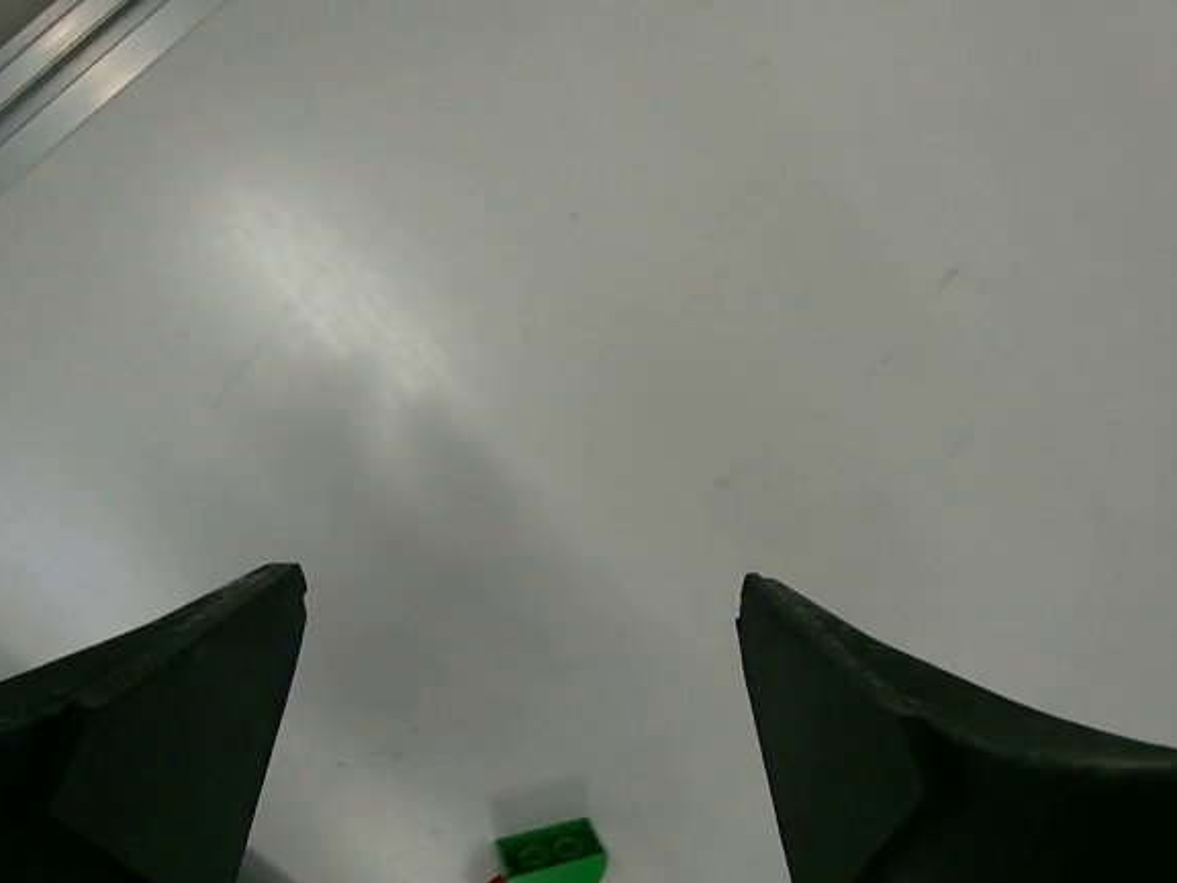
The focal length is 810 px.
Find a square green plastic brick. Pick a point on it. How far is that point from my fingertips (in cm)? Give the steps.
Where the fingertips would meet: at (516, 587), depth ≈ 14.9 cm
Square green plastic brick: at (556, 863), depth ≈ 37.3 cm
Forward = object depth − fingertip depth = 37.3 − 14.9 = 22.4 cm
Right of the fingertips ≈ 0.9 cm
Down from the fingertips ≈ 15.4 cm
Straight-line distance = √(forward² + right² + down²) = √(22.4² + 0.9² + 15.4²) = 27.2 cm
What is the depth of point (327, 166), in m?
0.325
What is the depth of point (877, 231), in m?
0.388
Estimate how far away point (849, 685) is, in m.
0.094
